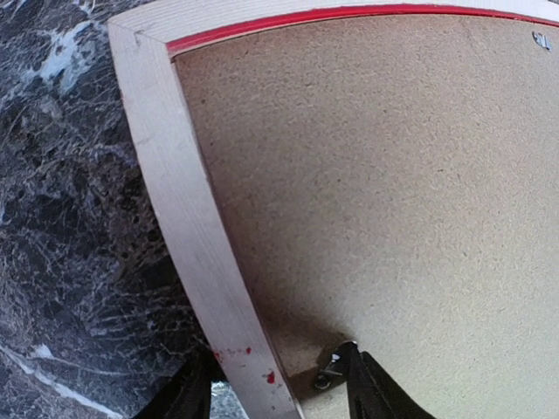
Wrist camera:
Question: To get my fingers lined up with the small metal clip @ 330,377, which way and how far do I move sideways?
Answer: Should be 19 mm to the right.

